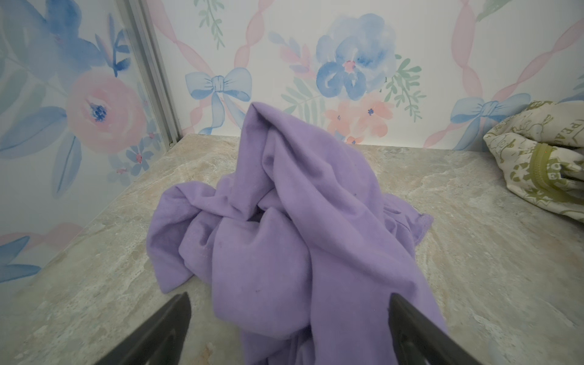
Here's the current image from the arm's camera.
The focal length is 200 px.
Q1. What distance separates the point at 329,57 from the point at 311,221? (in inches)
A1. 14.6 in

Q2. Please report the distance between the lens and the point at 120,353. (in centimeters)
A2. 6.1 cm

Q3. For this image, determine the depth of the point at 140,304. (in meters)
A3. 0.188 m

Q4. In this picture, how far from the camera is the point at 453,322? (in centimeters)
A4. 18.2 cm

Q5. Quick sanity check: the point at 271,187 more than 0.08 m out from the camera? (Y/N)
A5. Y

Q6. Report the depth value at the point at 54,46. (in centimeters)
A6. 26.3 cm

